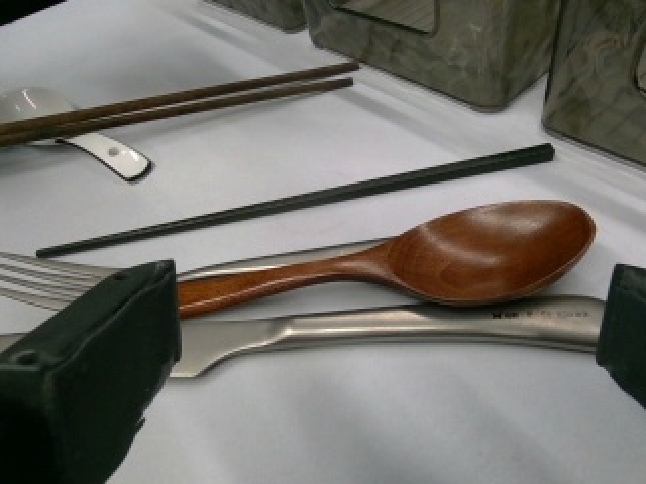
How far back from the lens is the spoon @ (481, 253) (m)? 0.138 m
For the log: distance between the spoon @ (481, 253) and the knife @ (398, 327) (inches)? 1.4 in
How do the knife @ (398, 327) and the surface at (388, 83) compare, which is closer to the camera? The knife @ (398, 327)
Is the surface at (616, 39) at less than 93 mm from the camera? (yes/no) No
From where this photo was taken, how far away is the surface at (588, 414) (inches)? 4.6 in
